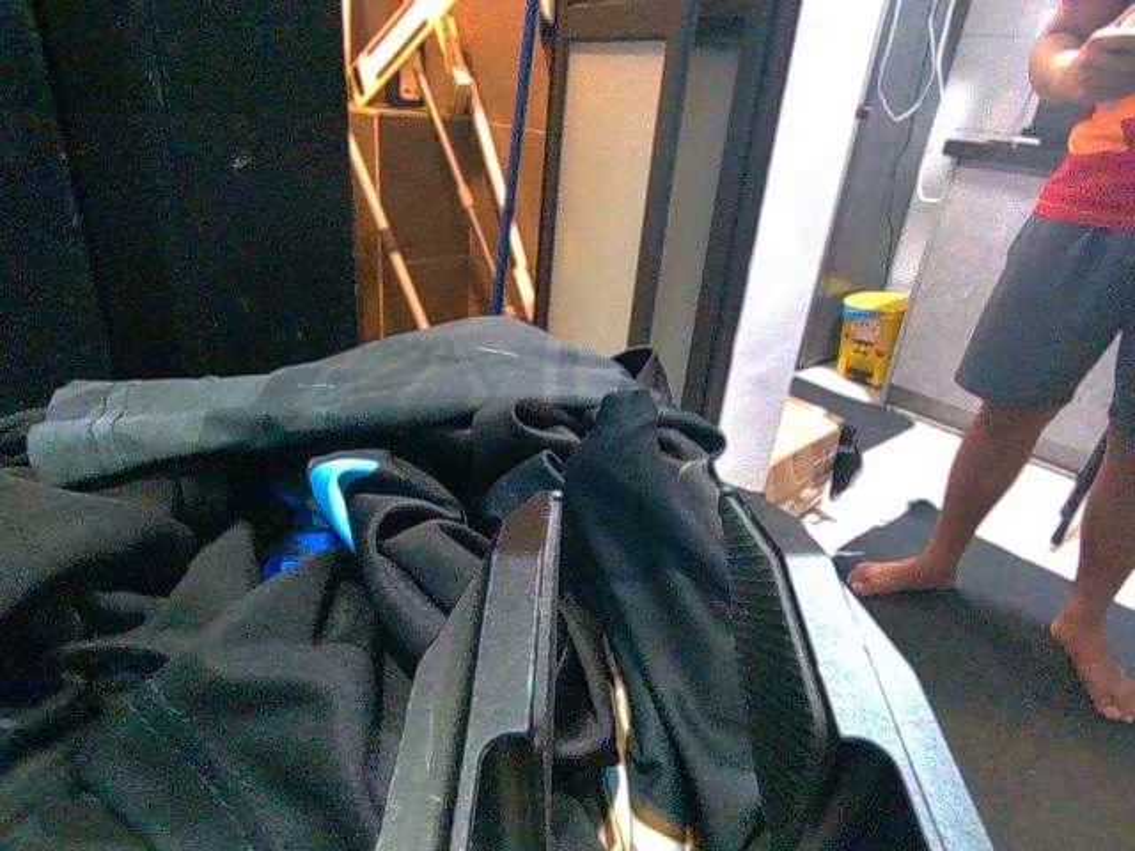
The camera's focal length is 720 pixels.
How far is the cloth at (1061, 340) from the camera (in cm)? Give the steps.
Actual span ≈ 27.1 cm
Endpoints: (1045, 408), (1088, 227)
Span in the image = sqrt((1088 - 1045)^2 + (408 - 227)^2) = 186 px
Depth = focal length * actual span / span in the image = 720 * 27.1 / 186 = 104.9 cm
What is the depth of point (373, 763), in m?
0.153
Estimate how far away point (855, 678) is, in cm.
7.2
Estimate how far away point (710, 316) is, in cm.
104.1
